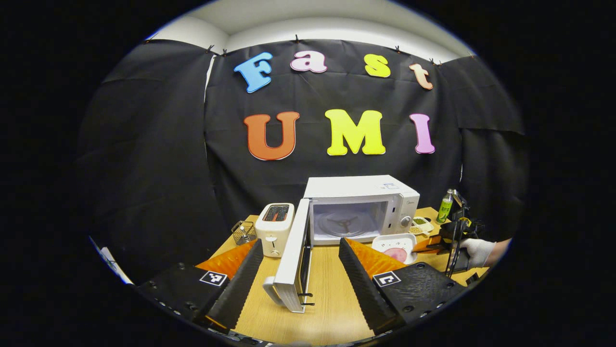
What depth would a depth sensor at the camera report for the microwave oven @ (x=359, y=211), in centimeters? It's 66.5cm away.
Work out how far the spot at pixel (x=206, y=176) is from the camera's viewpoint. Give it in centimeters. It's about 72.9cm away.
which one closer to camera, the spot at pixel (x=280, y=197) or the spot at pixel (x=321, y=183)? The spot at pixel (x=321, y=183), by the look of it.
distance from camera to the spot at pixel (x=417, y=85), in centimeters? About 65.8cm.
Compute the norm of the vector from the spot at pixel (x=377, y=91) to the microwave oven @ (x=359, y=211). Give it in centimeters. Roughly 78.3cm in a straight line.
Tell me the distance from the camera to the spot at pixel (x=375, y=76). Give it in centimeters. The spot at pixel (x=375, y=76) sits about 69.4cm away.
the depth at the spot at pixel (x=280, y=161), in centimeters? 79.5cm, roughly.
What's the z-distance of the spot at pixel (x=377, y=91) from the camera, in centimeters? 72.2cm from the camera.
